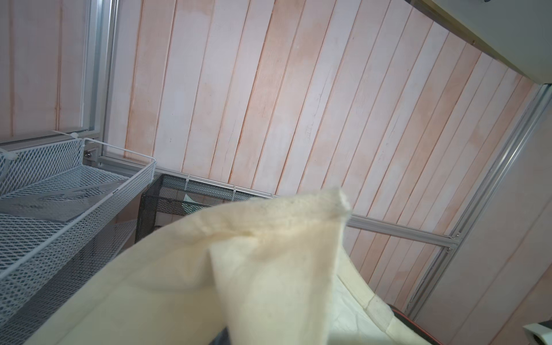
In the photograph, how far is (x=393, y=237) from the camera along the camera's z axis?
2.337 ft

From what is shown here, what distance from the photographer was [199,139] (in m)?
0.470

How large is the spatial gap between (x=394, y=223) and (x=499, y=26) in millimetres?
1601

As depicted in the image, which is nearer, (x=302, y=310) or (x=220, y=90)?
(x=302, y=310)

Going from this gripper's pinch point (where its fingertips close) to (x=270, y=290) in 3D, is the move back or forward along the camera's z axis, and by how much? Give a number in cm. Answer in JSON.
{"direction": "back", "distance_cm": 1.9}

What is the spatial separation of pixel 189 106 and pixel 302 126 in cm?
28.2

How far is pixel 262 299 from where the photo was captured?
2.90 inches

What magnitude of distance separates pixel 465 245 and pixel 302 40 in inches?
35.11

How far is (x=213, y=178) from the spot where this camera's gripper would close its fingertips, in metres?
0.439

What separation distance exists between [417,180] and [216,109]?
68.3 cm

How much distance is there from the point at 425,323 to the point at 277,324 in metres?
1.080

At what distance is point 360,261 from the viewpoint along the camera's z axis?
70.9 cm

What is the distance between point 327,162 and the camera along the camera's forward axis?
56.9 centimetres

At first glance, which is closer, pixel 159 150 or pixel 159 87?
pixel 159 87

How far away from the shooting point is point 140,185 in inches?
13.04

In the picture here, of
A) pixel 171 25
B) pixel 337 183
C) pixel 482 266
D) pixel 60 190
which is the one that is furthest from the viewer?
pixel 482 266

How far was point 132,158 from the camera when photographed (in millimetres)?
446

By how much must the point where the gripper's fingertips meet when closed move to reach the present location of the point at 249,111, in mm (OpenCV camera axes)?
(-53, -201, 382)

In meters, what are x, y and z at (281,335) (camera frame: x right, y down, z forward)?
(0.003, 0.048, 0.062)

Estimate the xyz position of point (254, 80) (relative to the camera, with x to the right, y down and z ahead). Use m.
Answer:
(-0.039, -0.215, 0.460)

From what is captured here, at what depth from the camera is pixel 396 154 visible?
24.10 inches

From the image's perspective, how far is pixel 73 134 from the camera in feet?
1.105

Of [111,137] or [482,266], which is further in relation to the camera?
[482,266]

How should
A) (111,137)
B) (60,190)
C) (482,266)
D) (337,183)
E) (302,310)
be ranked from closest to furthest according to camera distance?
1. (302,310)
2. (60,190)
3. (111,137)
4. (337,183)
5. (482,266)

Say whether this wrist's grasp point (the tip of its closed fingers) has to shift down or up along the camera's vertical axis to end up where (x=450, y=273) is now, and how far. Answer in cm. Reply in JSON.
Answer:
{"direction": "down", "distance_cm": 29.9}

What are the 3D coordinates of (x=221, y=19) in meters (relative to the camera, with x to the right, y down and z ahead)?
(-0.106, -0.313, 0.411)

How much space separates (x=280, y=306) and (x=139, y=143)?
1.622 feet
